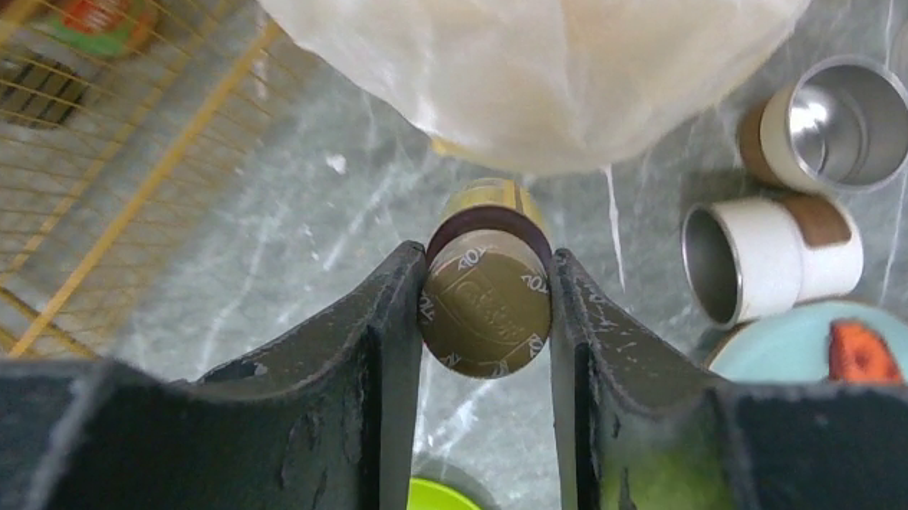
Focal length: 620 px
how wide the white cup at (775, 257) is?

7 centimetres, roughly.

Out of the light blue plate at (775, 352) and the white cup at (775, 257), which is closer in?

It looks like the white cup is nearer.

